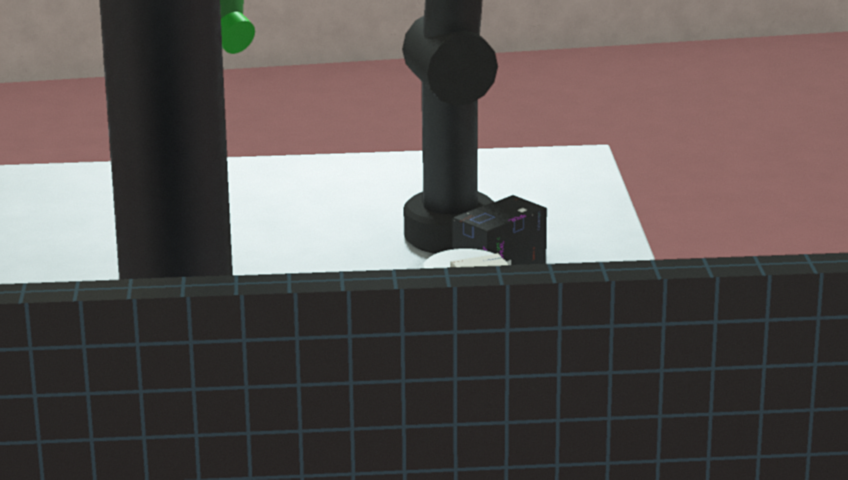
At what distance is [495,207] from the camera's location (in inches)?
74.57

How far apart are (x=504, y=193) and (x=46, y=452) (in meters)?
1.263

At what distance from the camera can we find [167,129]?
1320 mm

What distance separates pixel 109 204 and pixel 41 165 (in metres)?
0.135

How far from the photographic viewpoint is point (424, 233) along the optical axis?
2016 mm

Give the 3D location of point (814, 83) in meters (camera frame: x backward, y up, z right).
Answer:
(-4.946, 0.358, 0.893)

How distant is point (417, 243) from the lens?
202.6 centimetres

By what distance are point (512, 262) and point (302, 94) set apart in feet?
10.060

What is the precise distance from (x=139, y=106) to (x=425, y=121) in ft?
2.309

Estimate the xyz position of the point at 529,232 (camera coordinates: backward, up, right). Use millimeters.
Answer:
(-1887, 7, 92)

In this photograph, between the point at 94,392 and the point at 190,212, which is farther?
the point at 190,212

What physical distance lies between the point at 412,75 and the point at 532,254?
10.327 ft

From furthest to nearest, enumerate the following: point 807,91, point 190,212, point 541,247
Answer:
1. point 807,91
2. point 541,247
3. point 190,212

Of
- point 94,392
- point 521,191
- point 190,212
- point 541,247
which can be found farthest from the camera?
point 521,191

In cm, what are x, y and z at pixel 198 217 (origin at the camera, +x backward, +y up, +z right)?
(-134.9, 1.4, -14.1)

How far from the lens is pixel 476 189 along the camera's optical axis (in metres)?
2.031

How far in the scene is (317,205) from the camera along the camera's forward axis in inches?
83.95

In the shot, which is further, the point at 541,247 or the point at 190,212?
the point at 541,247

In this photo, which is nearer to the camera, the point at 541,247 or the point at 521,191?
the point at 541,247

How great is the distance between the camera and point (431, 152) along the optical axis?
2.002 m

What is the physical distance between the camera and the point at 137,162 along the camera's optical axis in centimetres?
133.2

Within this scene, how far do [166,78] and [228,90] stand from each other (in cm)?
364.9

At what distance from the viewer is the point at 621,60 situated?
5103 millimetres
